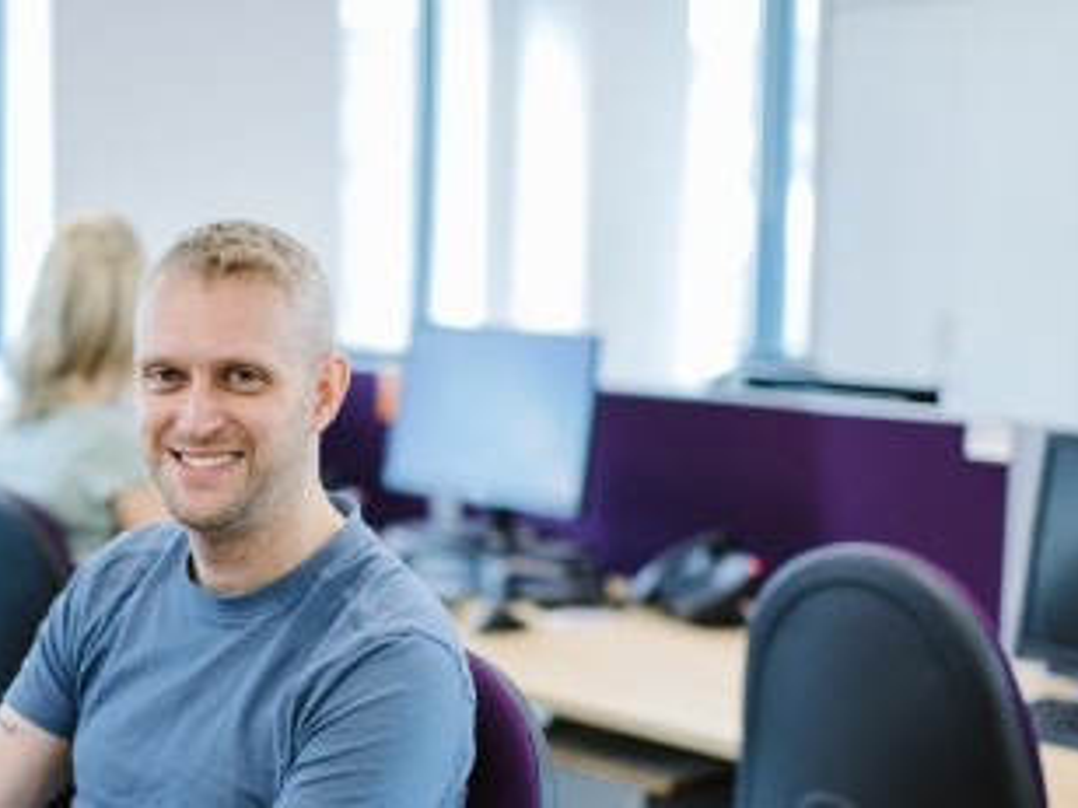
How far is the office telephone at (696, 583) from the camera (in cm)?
329.3
